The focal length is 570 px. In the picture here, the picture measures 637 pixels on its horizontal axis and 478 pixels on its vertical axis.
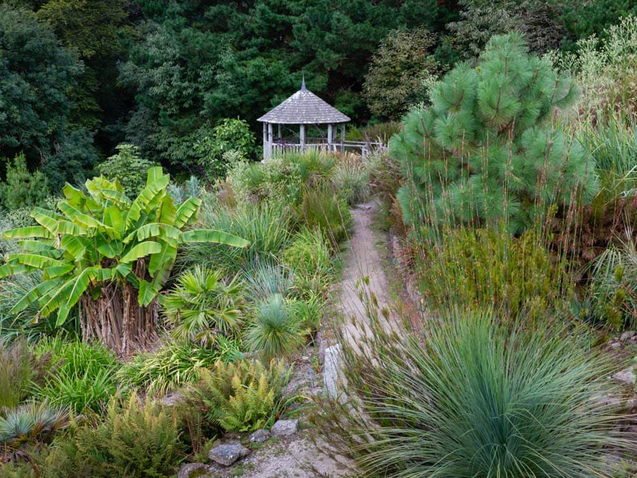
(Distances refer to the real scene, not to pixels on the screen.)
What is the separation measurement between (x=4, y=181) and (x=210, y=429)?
53.4 ft

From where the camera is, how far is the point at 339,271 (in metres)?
6.71

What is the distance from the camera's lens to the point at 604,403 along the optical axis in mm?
2972

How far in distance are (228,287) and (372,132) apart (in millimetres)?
11202

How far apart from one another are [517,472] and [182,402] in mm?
2579

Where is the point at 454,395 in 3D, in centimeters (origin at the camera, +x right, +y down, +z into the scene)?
(65, 74, 274)

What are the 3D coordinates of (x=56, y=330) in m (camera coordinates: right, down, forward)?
(-3.36, 1.17, 7.28)

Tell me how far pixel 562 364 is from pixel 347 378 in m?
1.13

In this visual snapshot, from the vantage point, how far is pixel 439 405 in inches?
113

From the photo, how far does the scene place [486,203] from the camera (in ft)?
15.8

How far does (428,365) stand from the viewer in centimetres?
298

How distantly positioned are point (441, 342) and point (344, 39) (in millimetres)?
20613

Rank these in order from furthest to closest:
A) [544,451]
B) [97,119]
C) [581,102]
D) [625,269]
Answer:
[97,119] → [581,102] → [625,269] → [544,451]

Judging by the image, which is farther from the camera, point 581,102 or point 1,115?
point 1,115

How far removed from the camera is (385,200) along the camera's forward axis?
27.6 feet

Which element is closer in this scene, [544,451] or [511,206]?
[544,451]

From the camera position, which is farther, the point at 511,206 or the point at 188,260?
the point at 188,260

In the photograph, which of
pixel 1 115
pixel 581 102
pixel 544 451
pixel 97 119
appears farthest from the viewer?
pixel 97 119

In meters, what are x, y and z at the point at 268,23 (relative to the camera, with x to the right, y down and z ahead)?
(-2.04, -8.75, 23.24)

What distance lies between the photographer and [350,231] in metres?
8.14

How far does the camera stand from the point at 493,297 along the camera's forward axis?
3302 mm

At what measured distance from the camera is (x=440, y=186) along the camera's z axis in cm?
602

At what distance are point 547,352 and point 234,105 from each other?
20885 mm
